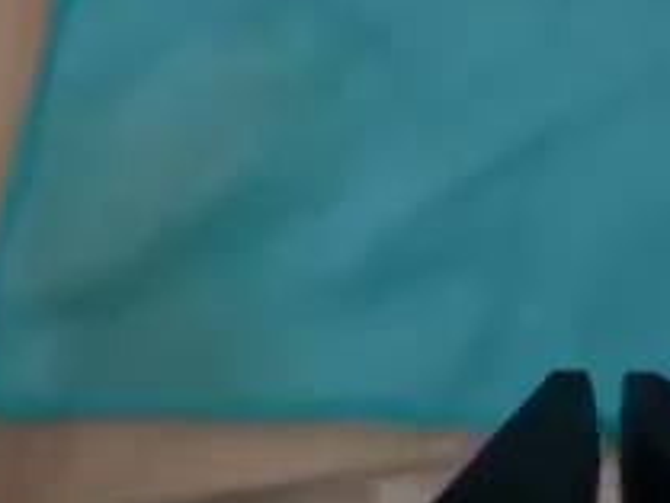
<question>How far back from the lens is the spot at pixel (415, 347) in cm? Number only.</question>
<answer>28.7</answer>
<question>Along the viewing direction, how far away is the spot at pixel (613, 206) in cm? Number only.</question>
<answer>26.7</answer>
<question>From where this photo was taken, how far away is the spot at pixel (633, 33) in cm? Number only.</question>
<answer>26.9</answer>
<question>the depth at the spot at pixel (347, 171) in cm? Number only.</question>
<answer>27.6</answer>
<question>What's the length of the vector from the spot at pixel (187, 14) to the spot at pixel (347, 171) in cm? Number only.</question>
<answer>6.3</answer>
<question>From the viewpoint of this shot, is the spot at pixel (187, 14) under 20 cm away?</question>
<answer>No</answer>
